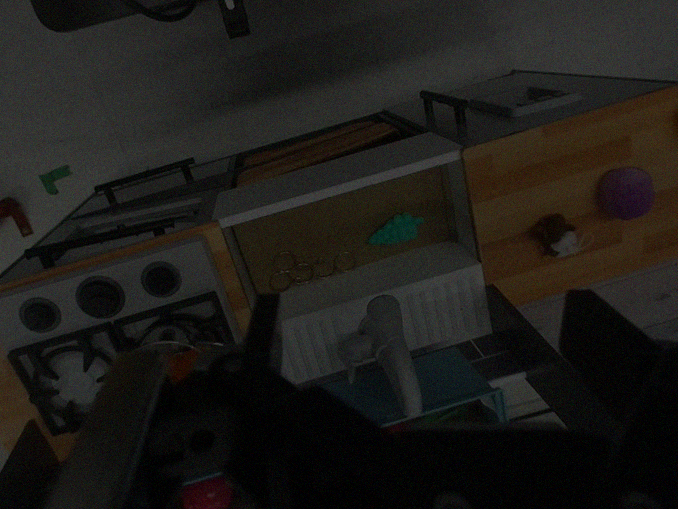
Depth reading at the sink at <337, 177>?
746 mm
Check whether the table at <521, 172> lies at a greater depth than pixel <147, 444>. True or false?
true
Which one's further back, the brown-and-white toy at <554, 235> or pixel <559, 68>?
pixel <559, 68>
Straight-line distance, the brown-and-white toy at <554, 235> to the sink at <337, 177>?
301 mm
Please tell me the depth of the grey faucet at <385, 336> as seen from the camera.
608 mm
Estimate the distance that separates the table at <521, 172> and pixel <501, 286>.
160 mm
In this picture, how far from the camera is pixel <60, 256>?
777 mm
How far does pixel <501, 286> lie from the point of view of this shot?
731 mm
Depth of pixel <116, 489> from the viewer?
79 mm
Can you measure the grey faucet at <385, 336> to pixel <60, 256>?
513 mm
